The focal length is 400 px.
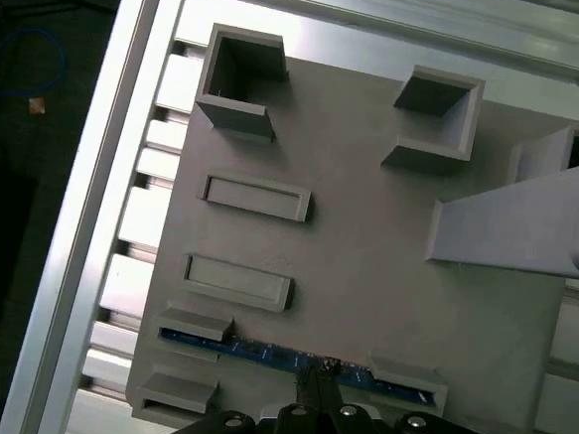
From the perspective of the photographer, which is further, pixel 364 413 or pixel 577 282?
pixel 577 282

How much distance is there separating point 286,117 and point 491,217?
12.0 centimetres

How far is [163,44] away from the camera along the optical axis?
230mm

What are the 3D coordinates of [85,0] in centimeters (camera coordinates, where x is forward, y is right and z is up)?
(108.4, -55.6, 59.1)

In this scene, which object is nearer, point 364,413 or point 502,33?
point 364,413

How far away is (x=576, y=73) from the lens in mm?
220

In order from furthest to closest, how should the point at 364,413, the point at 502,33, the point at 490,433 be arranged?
the point at 502,33 → the point at 490,433 → the point at 364,413

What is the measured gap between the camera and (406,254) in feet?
0.69

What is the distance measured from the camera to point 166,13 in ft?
0.76

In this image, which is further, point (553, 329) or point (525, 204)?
point (553, 329)

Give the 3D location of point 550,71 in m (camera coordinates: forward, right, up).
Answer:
(0.221, 0.147, 0.082)

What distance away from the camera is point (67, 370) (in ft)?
0.72

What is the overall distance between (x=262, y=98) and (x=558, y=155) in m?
0.15

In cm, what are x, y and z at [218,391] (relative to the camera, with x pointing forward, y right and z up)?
(21.0, -3.8, -9.5)

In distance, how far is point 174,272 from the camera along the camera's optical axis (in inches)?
8.41

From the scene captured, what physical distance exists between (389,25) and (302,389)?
0.653ft

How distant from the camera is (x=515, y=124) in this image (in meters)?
0.21

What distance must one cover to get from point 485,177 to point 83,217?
0.738ft

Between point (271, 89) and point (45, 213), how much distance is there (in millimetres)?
1105

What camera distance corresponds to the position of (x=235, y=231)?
214 mm

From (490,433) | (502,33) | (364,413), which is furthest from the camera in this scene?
(502,33)

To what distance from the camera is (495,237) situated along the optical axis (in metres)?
0.13

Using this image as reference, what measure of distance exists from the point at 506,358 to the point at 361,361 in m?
0.08
